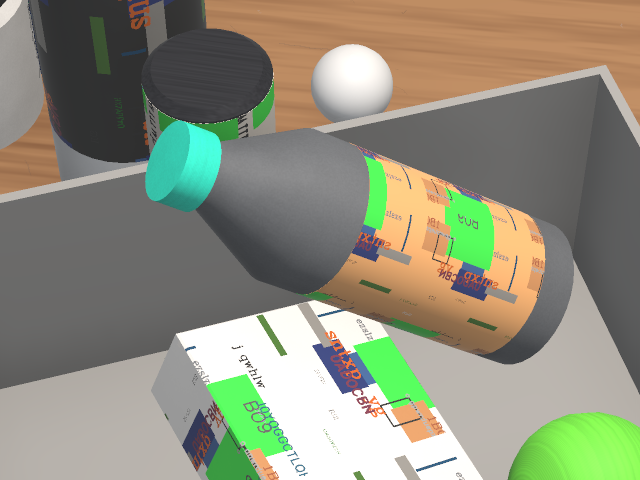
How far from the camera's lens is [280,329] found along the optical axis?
2.246 ft

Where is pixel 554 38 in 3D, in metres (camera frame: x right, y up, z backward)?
(0.120, 0.103, -0.927)

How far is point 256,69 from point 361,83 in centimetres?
14.2

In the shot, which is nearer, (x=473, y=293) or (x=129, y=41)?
(x=473, y=293)

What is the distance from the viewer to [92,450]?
76.5 centimetres

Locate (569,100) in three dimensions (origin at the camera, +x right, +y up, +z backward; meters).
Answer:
(0.103, 0.058, -0.748)

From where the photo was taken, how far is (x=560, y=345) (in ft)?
2.617

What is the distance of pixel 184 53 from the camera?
73.1cm

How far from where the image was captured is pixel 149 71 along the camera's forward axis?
725 millimetres

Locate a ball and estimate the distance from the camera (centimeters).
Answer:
(351, 83), 85.8 centimeters

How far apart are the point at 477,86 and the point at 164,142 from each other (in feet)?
0.964

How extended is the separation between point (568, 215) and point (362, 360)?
162mm

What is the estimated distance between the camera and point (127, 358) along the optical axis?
31.27 inches

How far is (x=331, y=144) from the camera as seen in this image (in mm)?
654

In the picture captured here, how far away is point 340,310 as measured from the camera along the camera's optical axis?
2.301ft

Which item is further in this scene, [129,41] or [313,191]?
[129,41]

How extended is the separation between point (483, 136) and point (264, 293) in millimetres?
119

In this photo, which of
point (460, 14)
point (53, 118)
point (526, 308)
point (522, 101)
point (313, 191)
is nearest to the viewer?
point (313, 191)
